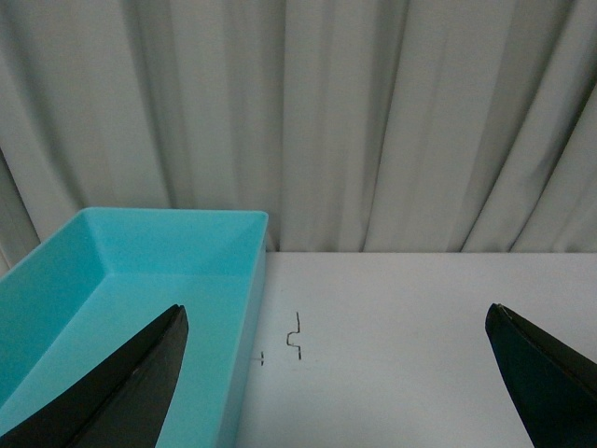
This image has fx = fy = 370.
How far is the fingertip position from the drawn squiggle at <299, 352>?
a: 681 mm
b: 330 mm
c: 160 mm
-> b
